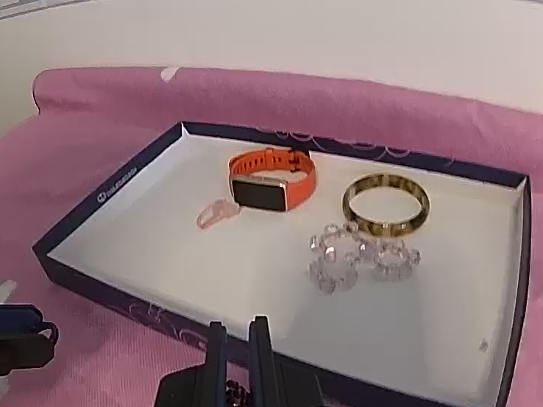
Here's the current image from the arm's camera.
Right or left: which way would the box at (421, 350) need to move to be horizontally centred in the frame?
Left.
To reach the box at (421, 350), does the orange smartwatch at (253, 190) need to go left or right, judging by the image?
Right.
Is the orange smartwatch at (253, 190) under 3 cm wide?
No.
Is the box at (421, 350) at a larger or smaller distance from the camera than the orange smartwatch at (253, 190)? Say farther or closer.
Closer.
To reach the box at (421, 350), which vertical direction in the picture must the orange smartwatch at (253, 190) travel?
Down.
